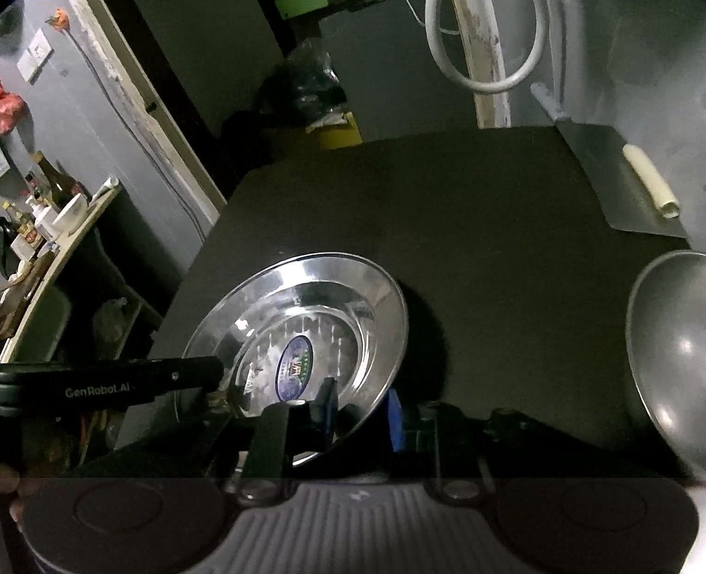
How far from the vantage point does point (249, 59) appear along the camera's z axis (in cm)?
140.9

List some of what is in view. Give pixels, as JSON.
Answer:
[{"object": "steel bowl", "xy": [683, 355]}, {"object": "cream tube", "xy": [650, 182]}]

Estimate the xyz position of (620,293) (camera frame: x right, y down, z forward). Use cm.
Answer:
(17.6, 0.2, 17.8)

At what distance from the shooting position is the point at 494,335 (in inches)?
7.67

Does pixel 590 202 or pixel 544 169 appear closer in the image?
pixel 590 202

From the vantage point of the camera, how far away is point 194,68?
3.896 feet

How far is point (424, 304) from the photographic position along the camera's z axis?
22.6cm

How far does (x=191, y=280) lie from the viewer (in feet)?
1.109

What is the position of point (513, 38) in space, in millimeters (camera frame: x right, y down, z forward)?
(258, -411, 410)

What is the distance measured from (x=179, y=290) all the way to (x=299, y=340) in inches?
7.95

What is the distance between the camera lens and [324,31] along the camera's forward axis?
2.528 ft

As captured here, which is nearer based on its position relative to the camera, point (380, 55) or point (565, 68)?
point (565, 68)

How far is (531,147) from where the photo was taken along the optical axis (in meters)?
0.298

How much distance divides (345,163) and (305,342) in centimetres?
24.8

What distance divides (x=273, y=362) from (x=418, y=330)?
3.65 inches

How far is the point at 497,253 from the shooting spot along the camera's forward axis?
0.231 meters

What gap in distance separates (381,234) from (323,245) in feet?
0.171

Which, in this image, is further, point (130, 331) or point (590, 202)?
point (130, 331)
